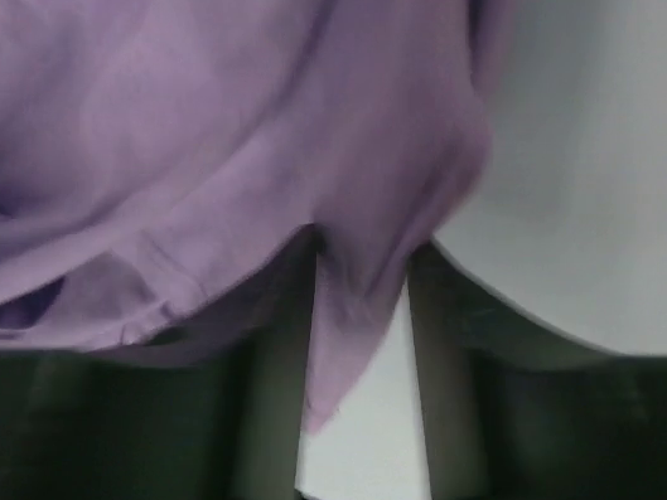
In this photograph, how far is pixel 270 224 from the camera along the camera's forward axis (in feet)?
0.58

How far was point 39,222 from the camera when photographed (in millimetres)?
229

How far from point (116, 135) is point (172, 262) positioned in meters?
0.06

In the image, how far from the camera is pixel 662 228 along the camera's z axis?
14.6cm

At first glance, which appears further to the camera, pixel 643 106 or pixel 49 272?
pixel 49 272

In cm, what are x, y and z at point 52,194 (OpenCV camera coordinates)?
(-12.6, -2.5, 22.3)

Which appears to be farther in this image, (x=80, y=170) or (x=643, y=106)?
(x=80, y=170)

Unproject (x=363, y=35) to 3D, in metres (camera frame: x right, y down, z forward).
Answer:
(0.009, -0.064, 0.144)

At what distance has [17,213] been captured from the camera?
9.16 inches

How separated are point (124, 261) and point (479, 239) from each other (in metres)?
0.15

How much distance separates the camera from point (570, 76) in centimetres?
14.2

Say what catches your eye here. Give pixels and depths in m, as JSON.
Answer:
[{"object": "lavender cloth", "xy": [179, 97], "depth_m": 0.183}]

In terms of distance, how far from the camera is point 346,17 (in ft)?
0.48

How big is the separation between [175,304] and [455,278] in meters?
0.13

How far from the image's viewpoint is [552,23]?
0.14 meters

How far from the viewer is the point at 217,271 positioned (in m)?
0.19

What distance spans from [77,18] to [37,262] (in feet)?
0.36

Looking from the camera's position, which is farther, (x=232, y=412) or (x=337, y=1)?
(x=337, y=1)
